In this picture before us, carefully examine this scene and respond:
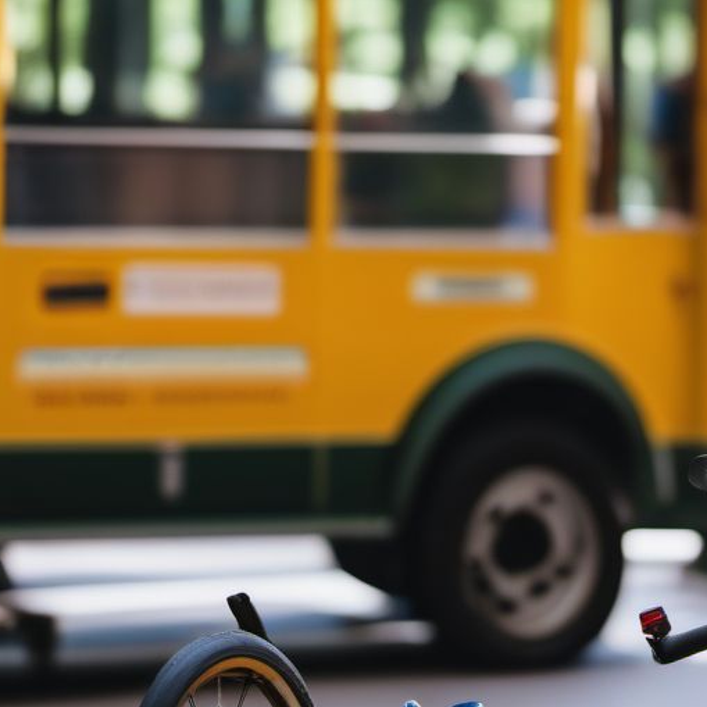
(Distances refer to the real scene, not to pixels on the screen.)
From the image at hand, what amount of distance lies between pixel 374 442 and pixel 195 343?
0.74 metres

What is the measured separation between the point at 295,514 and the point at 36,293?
1.20 meters

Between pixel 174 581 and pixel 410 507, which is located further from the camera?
pixel 174 581

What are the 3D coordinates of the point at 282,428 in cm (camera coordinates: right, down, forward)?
(-22, 23, 1533)

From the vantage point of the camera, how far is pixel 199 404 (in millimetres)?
15180

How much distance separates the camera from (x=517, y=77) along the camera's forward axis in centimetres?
1593

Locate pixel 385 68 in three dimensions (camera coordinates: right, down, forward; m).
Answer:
(0.10, -0.88, 15.64)

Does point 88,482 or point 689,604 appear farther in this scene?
point 689,604

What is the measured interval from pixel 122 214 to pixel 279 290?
0.58 metres

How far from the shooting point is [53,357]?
14.9m

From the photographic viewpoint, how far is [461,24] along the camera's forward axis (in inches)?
622

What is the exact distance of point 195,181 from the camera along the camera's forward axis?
15156mm

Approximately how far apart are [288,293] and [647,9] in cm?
180

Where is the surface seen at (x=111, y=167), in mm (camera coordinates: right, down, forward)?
(-718, -553, 15004)

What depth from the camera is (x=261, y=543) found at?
21.0m

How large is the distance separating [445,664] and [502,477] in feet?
2.13

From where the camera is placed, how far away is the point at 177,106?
15266 mm

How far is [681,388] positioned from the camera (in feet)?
52.8

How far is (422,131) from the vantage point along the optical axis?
51.4ft

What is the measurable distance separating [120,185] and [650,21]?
2173mm
